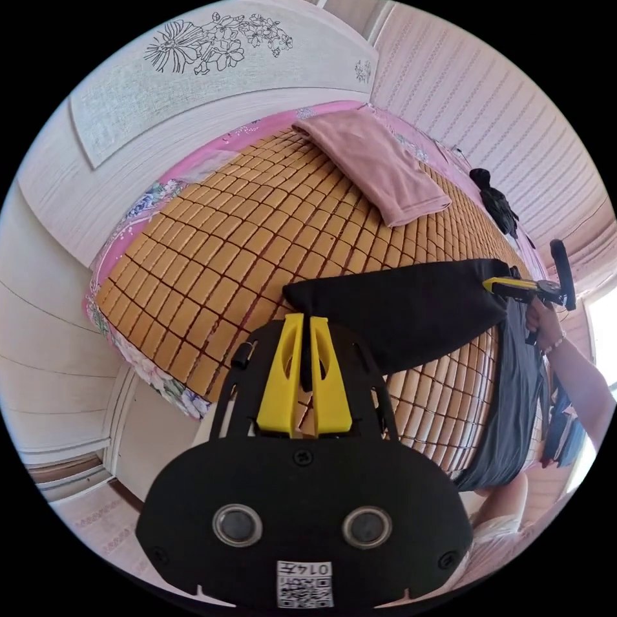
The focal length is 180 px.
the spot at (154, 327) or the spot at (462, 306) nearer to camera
the spot at (154, 327)
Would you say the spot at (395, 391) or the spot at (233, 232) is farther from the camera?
the spot at (233, 232)
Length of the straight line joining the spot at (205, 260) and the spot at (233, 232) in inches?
2.0 inches
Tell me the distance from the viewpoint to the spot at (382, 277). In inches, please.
8.5 inches
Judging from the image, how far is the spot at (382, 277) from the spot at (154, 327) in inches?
10.8 inches
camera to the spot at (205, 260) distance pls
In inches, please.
7.5 inches
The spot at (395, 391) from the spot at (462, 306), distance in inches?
7.2 inches
